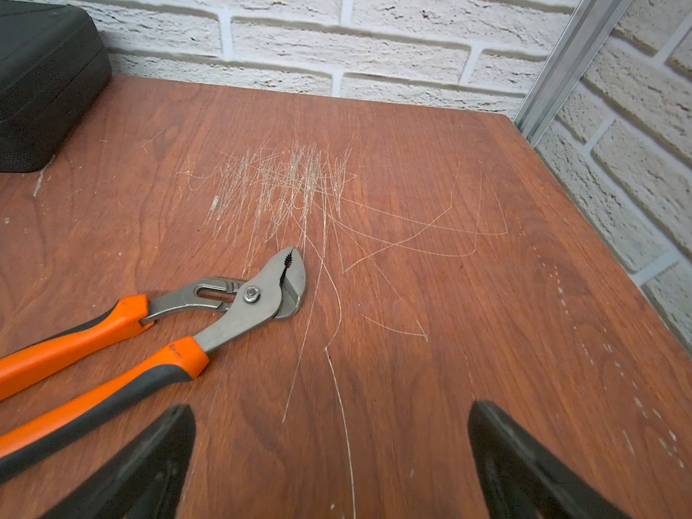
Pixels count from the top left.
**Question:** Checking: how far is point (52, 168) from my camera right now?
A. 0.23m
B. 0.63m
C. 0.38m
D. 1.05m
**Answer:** A. 0.23m

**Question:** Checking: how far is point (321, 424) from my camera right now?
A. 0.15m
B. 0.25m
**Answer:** A. 0.15m

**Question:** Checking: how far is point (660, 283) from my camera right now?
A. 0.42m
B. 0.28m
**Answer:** B. 0.28m

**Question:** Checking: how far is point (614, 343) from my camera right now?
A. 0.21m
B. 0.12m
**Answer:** A. 0.21m

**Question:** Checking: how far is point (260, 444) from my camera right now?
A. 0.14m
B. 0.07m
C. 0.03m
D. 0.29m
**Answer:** A. 0.14m

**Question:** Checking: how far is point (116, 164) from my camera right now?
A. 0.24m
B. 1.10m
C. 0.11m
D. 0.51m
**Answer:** A. 0.24m

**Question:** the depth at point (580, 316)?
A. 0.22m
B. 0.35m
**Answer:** A. 0.22m

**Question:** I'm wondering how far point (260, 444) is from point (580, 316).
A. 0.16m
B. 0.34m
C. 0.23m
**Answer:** C. 0.23m

